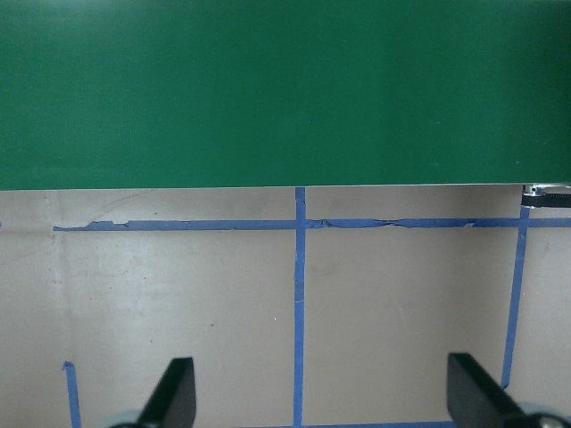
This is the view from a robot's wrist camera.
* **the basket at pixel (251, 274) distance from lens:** Not in frame
* **the point at (136, 155) range from camera:** 334 mm
* **distance camera to the green belt at pixel (286, 90):** 332 mm
* **estimated depth of the point at (304, 102):** 334 mm
